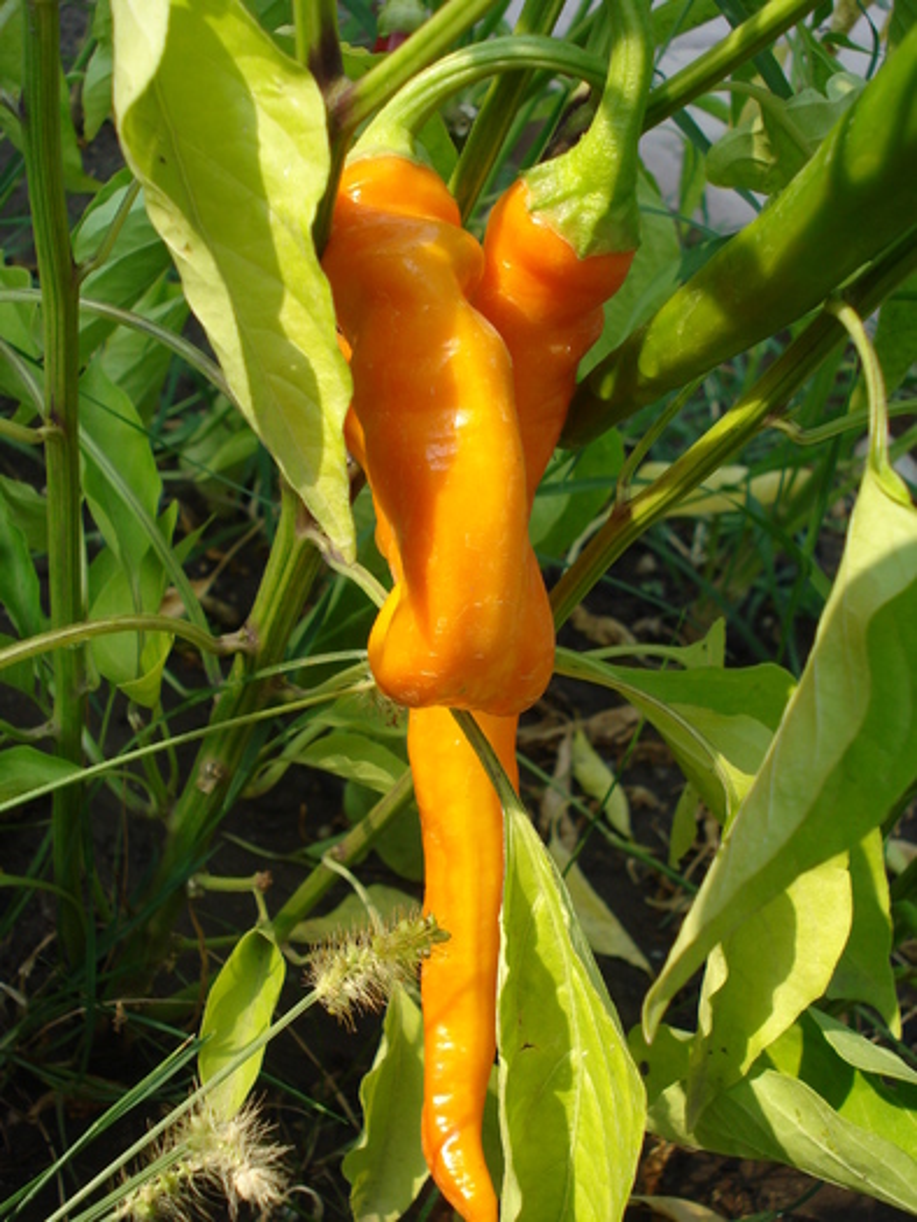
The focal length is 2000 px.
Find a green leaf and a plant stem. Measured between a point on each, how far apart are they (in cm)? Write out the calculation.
Green leaf: at (559, 1055), depth ≈ 44.4 cm
Plant stem: at (233, 736), depth ≈ 54.4 cm
Difference in the image plane ≈ 10.6 cm
Depth difference = 54.4 − 44.4 = 10.0 cm
Distance = √(difference in the image plane² + depth difference²) = √(10.6² + 10.0²) = 14.6 cm
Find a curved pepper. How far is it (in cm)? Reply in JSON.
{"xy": [436, 450], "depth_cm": 40.3}
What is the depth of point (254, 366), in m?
0.375
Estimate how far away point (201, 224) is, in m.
0.373
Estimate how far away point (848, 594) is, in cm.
35.8
